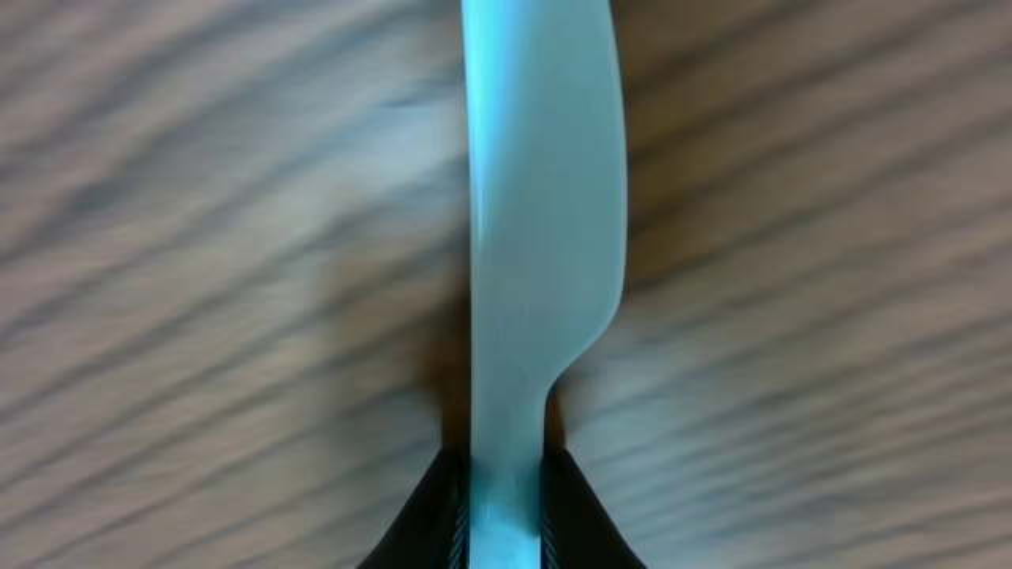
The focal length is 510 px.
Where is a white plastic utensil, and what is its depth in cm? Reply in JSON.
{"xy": [543, 62], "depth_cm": 6.6}
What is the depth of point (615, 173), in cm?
7.0
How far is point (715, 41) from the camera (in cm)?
6.7
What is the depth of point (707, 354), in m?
0.086
